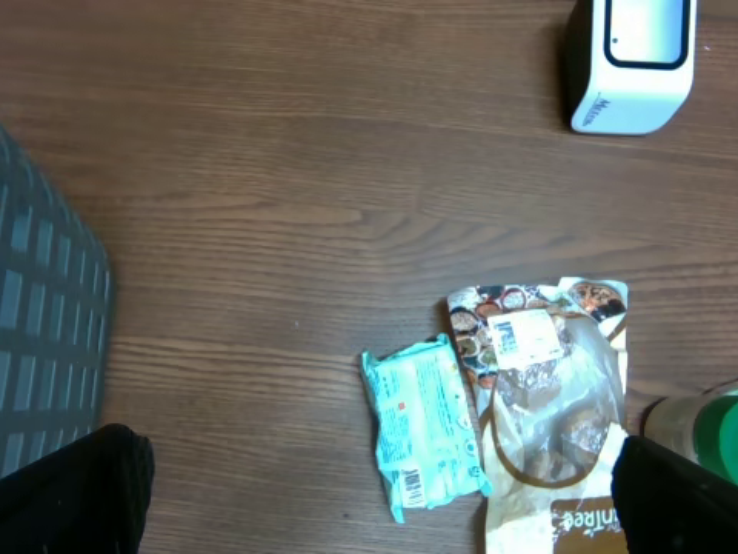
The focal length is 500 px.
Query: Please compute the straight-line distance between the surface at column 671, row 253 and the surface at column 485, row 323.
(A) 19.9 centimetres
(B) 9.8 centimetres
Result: A
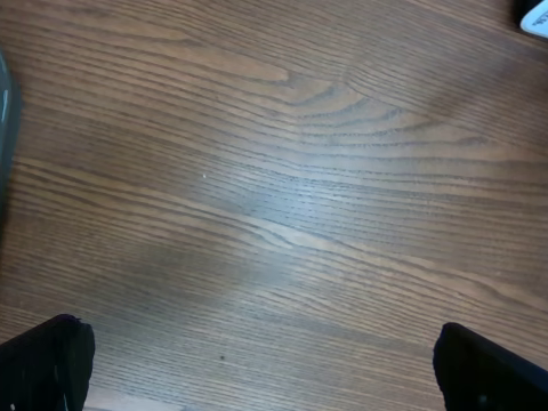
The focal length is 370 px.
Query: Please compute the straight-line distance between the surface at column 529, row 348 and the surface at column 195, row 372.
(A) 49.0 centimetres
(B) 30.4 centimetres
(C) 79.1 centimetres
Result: B
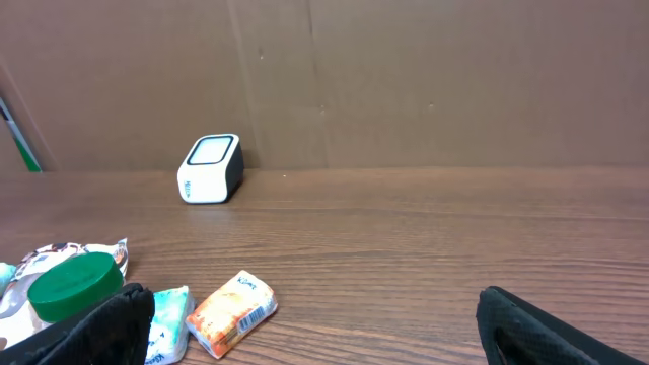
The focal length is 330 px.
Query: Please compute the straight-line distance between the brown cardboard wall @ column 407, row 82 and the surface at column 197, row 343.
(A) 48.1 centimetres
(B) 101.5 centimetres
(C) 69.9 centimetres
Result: A
